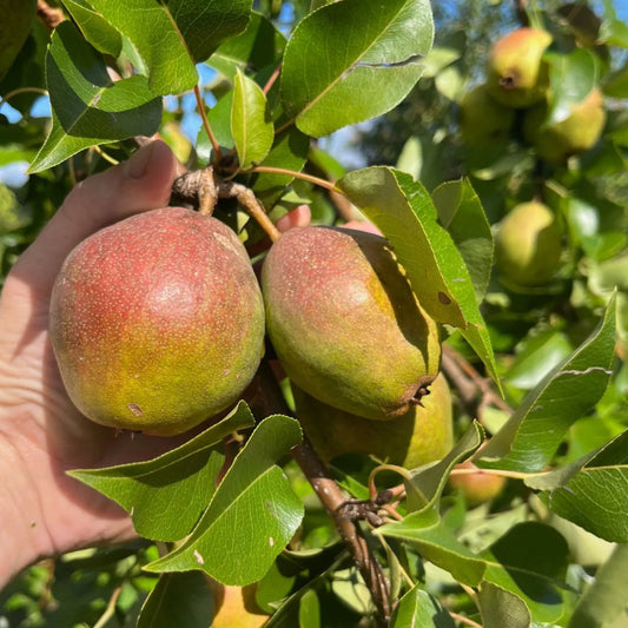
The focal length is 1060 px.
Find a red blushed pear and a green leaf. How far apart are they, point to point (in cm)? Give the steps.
Red blushed pear: at (158, 321), depth ≈ 32.2 cm
Green leaf: at (421, 249), depth ≈ 32.4 cm
Offset in the image plane ≈ 8.3 cm
Depth offset = 32.4 − 32.2 = 0.2 cm
Total distance = √(offset in the image plane² + depth offset²) = √(8.3² + 0.2²) = 8.3 cm
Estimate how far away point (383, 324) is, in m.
0.341
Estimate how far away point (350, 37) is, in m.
0.361
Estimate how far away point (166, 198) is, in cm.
38.7
